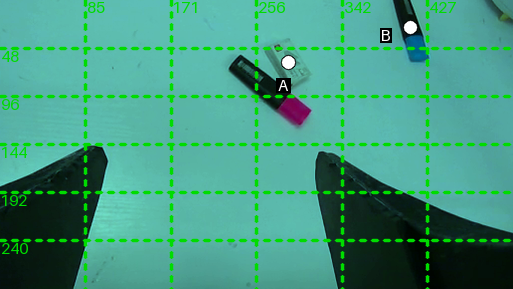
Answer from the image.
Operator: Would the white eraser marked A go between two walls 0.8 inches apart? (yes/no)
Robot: no
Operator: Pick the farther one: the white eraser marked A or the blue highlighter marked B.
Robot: the blue highlighter
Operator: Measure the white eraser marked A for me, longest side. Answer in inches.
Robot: 2.2 inches
